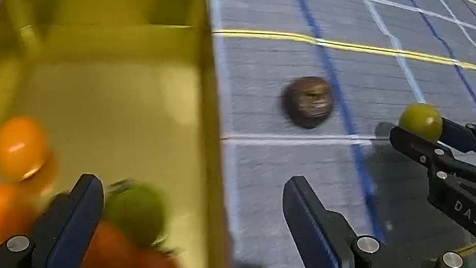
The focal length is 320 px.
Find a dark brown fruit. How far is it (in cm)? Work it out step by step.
Location: (306, 98)
Endpoints: (297, 78), (320, 124)
Size in the image = √((320 − 297)² + (124 − 78)²) = 51 px
Physical size ≈ 3.8 cm
Depth = focal length × physical size / size in the image = 320 × 3.8 / 51 = 23.8 cm
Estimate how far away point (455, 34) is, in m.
0.346
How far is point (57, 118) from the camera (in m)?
0.214
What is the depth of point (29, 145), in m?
0.171
